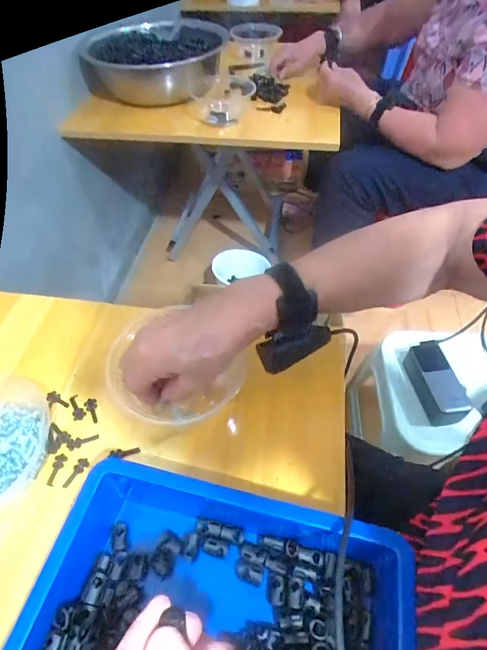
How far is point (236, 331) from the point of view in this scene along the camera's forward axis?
0.33 meters

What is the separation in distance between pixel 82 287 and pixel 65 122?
0.41 m

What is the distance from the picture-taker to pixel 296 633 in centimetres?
28.1

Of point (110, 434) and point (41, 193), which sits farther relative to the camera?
point (41, 193)

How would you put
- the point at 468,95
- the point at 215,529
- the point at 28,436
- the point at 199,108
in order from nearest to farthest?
the point at 215,529 < the point at 28,436 < the point at 468,95 < the point at 199,108

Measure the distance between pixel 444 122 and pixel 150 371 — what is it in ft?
2.46

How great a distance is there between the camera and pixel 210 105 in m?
0.86

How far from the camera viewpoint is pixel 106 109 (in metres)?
0.91

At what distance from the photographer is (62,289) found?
41.32 inches

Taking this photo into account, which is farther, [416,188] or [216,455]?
[416,188]

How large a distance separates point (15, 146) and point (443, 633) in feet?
3.33

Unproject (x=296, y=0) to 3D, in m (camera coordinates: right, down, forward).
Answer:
(0.179, -1.093, 1.321)

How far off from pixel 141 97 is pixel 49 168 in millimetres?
274

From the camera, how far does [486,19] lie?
0.66 meters

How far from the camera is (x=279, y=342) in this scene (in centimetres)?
36.4

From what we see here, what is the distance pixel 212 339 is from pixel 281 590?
199 mm

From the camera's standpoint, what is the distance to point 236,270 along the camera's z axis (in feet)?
3.94

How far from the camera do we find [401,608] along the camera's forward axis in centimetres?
25.6

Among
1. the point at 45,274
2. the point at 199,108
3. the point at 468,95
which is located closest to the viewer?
the point at 468,95

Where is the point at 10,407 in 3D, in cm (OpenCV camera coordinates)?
(-23.2, 8.3, 39.1)

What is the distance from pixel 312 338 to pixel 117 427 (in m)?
0.22

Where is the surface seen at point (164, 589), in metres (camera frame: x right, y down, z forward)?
(-0.062, 0.208, 0.308)

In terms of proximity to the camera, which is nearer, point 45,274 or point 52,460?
point 52,460
